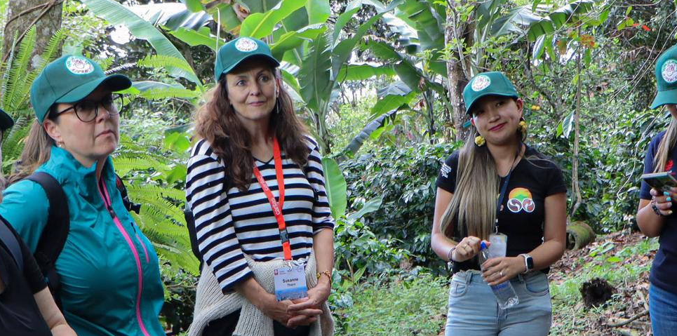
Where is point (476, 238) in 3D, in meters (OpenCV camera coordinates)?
(0.64, 0.33, 3.97)

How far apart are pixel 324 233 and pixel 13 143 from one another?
1.47m

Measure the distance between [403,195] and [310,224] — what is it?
30.8 ft

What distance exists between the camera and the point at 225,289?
3.58 metres

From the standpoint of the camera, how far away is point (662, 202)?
371 cm

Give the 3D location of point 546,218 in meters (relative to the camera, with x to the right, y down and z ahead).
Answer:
(1.00, 0.24, 4.11)

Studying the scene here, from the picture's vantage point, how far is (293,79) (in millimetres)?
9925

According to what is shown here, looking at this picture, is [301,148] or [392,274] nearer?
[301,148]

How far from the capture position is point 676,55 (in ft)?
12.0

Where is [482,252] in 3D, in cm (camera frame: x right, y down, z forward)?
(68, 40, 401)

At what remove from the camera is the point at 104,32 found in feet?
45.7

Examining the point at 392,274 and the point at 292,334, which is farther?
the point at 392,274

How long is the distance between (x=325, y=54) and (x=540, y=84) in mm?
5947

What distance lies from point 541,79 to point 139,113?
6.71 metres

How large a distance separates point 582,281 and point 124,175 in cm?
576

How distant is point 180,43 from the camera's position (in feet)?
44.5

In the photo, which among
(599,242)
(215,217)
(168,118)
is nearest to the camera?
(215,217)

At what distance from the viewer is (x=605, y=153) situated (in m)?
14.8

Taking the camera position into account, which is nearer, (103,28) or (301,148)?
(301,148)

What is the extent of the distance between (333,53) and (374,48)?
2011 millimetres

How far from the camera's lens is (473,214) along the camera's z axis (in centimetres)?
413

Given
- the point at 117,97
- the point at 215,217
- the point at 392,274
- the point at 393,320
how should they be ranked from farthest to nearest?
the point at 392,274
the point at 393,320
the point at 117,97
the point at 215,217

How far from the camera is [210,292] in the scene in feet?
12.1
